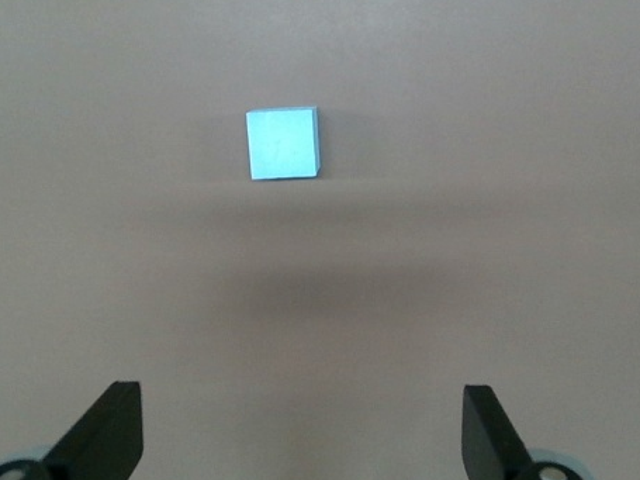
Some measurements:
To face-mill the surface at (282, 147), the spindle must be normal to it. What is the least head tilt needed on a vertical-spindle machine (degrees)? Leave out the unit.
3
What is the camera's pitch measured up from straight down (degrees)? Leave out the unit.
18
